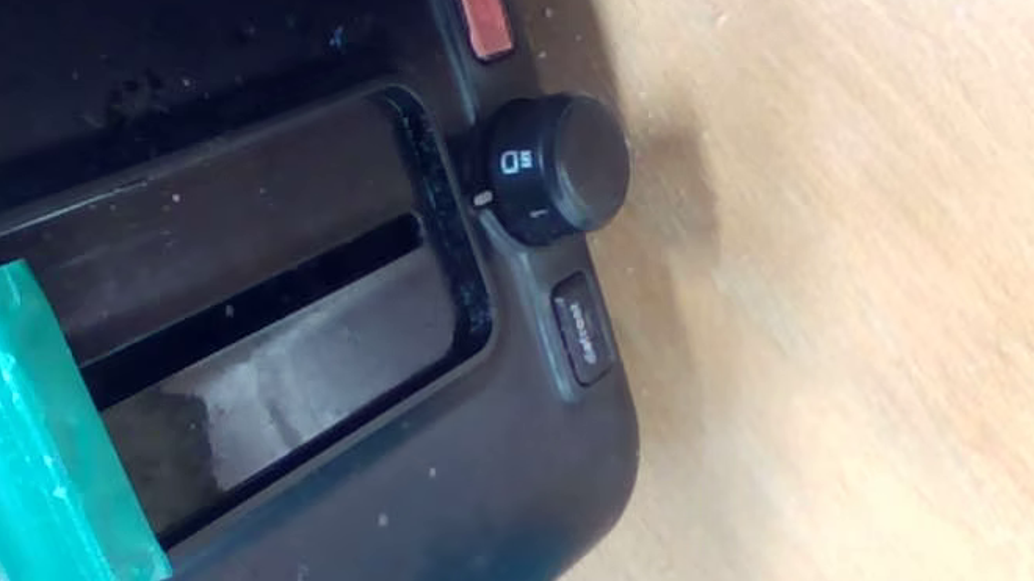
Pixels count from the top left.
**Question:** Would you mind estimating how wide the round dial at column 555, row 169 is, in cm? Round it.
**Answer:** 4 centimetres, roughly.

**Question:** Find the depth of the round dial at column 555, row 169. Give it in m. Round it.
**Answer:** About 0.26 metres from the camera.

